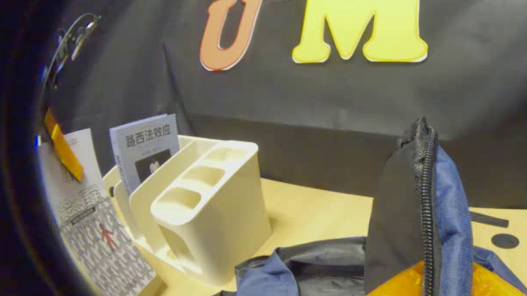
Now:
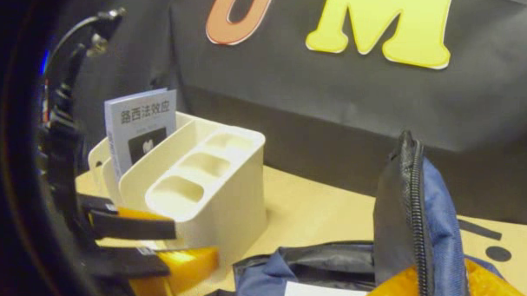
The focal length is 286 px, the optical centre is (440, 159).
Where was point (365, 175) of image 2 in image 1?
[363, 176]
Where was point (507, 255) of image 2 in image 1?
[514, 242]
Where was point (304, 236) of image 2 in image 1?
[305, 239]
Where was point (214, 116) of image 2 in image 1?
[214, 136]
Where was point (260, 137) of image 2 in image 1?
[254, 146]
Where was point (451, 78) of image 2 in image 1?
[432, 69]
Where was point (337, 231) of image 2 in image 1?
[337, 232]
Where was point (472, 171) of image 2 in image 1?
[469, 159]
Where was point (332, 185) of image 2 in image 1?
[336, 190]
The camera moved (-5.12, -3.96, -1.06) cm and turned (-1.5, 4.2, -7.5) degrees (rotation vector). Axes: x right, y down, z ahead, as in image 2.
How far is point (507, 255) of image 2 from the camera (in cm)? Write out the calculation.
In image 1: (514, 242)
Lens distortion: too large to triangulate
Depth ≈ 55.5 cm
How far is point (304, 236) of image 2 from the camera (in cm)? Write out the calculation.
In image 1: (305, 239)
Lens distortion: too large to triangulate
Depth ≈ 47.5 cm
